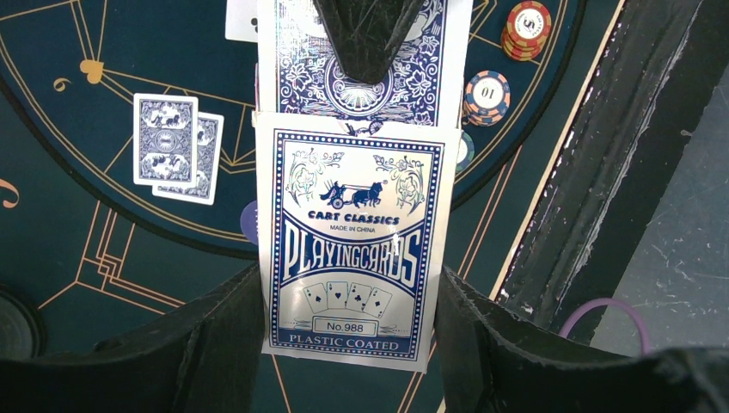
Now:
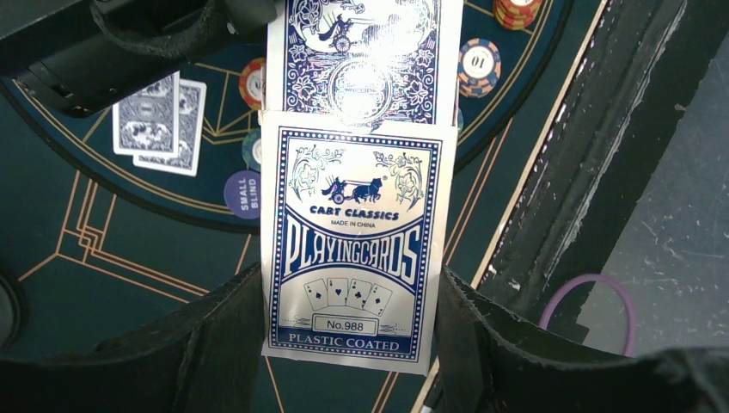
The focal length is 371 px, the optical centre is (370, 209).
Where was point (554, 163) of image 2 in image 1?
[564, 189]
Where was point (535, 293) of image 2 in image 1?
[547, 317]
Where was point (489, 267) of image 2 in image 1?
[501, 291]
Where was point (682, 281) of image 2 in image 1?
[694, 304]
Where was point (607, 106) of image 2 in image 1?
[614, 132]
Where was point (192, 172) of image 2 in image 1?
[210, 201]
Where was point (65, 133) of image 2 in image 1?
[87, 165]
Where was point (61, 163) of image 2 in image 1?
[82, 194]
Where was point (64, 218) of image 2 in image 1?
[84, 247]
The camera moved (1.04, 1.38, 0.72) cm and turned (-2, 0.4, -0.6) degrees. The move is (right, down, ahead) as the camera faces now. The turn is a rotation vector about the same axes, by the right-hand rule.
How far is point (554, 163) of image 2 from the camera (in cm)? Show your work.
In image 1: (564, 189)
Lens distortion: small
Corrected for the turn = (564, 189) rotated by (2, -0.4, 0.6) degrees = (561, 178)
Disparity in y = 178 − 163 = 15 px
Pixels from centre = 178 − 209 = -31 px
Depth = (focal length × move down − pixels from centre × move ahead) / disparity = (371 × 1.38 − (-31) × 0.72) / 15 = (511.98 − (-22.32)) / 15 = 534.3 / 15 = 35.6 cm
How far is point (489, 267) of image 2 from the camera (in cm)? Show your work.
In image 1: (501, 291)
Lens distortion: small
Corrected for the turn = (501, 291) rotated by (2, -0.4, 0.6) degrees = (496, 279)
Disparity in y = 279 − 267 = 12 px
Pixels from centre = 279 − 209 = 70 px
Depth = (focal length × move down − pixels from centre × move ahead) / disparity = (371 × 1.38 − 70 × 0.72) / 12 = (511.98 − 50.4) / 12 = 461.58 / 12 = 38.5 cm
